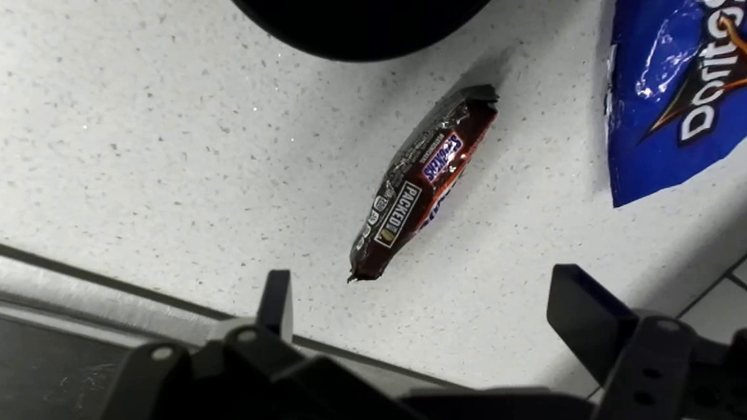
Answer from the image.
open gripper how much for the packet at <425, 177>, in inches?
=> 1.3 inches.
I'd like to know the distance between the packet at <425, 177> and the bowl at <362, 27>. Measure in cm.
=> 9.3 centimeters.
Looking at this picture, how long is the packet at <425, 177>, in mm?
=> 116 millimeters.
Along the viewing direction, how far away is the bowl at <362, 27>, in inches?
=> 6.5 inches.
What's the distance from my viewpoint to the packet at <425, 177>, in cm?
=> 24.0 centimeters.
